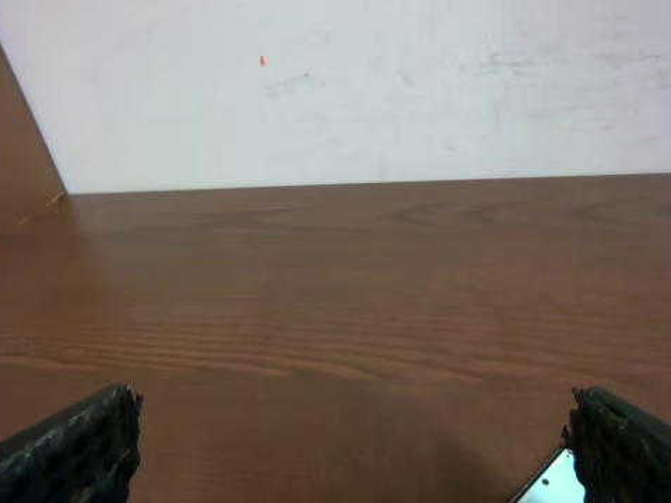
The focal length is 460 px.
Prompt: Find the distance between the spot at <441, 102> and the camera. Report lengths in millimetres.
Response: 561

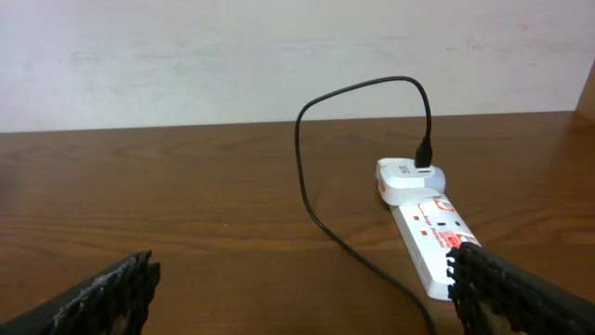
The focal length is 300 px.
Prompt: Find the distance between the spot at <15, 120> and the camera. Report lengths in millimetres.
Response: 621

